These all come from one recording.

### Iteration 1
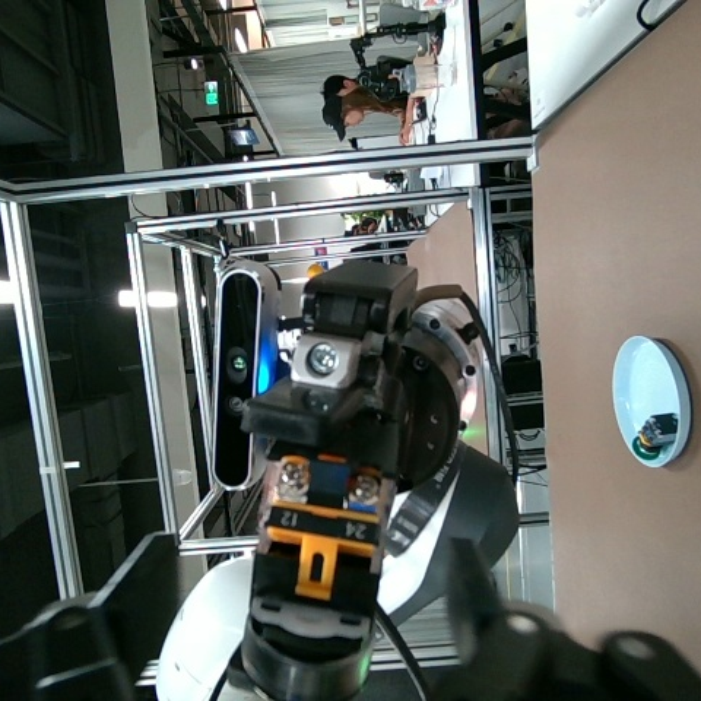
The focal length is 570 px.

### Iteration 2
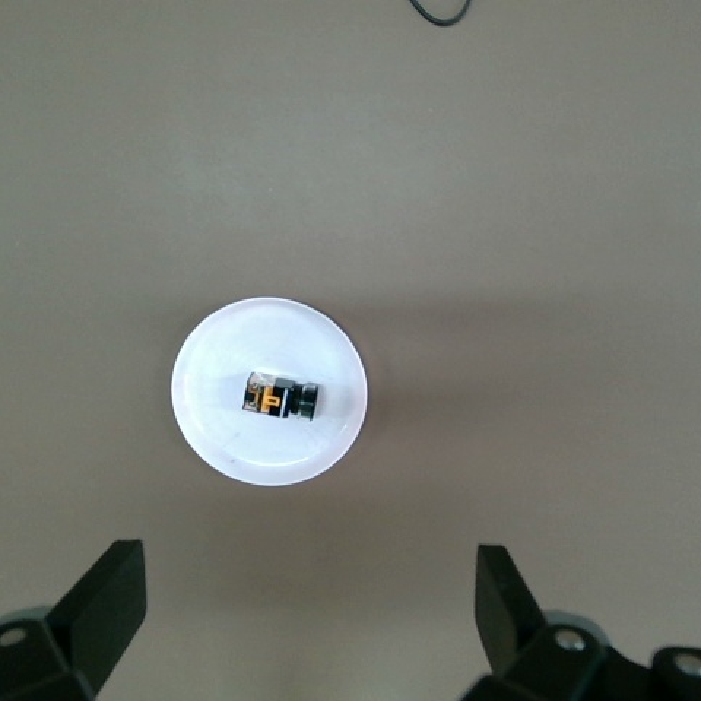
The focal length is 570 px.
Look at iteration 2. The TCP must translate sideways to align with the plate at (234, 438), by 0.101m left.
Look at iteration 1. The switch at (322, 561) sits 0.049m from the gripper's fingertips.
